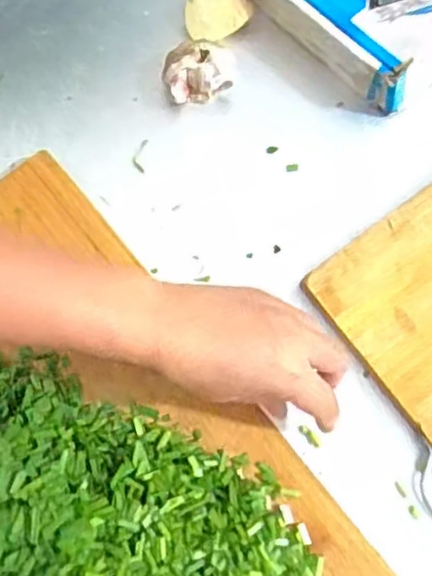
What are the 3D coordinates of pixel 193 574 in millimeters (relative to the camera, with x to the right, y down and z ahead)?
(-13, 160, 385)

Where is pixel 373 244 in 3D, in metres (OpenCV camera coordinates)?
(0.108, -0.031, 0.464)

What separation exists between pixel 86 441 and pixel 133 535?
0.065 meters

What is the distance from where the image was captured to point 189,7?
1.643ft

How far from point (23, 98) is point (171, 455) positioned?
0.298 metres

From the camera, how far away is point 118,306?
0.346 m

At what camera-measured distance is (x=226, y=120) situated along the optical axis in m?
0.502

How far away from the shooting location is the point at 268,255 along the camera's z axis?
18.94 inches

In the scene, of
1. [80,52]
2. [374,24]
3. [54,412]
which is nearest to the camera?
[54,412]

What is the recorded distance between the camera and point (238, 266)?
48.0 centimetres

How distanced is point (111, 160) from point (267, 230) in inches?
5.14

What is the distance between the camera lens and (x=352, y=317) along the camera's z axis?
0.454 metres

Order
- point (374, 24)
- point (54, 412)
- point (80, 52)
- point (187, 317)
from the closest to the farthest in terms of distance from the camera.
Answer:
point (187, 317) < point (54, 412) < point (374, 24) < point (80, 52)

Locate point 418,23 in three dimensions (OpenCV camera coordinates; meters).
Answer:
(0.144, -0.189, 0.468)

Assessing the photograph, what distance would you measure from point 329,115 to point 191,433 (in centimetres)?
25.8

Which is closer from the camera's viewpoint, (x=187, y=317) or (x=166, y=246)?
(x=187, y=317)

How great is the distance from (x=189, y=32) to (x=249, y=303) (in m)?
0.246

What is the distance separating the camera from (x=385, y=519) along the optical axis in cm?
44.6

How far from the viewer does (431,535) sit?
44.1 centimetres

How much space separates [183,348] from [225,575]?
13.4 cm

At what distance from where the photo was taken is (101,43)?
0.521 metres

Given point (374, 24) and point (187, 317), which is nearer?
point (187, 317)

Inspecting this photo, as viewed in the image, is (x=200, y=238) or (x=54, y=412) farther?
(x=200, y=238)
